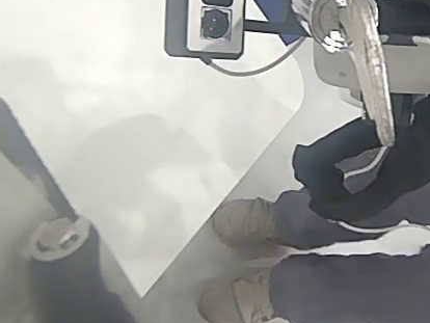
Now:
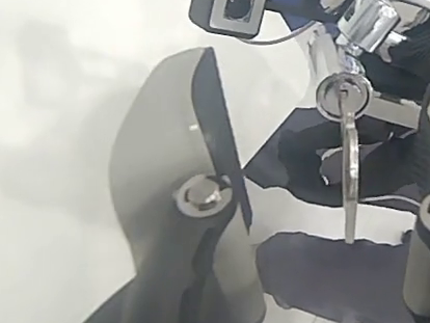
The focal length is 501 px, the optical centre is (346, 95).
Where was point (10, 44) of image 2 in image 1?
out of view
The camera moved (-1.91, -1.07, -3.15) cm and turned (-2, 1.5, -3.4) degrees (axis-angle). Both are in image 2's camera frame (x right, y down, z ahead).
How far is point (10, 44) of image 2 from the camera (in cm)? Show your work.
Same point in image 1: out of view, so can't triangulate
Depth by eye ~ 37.8 cm
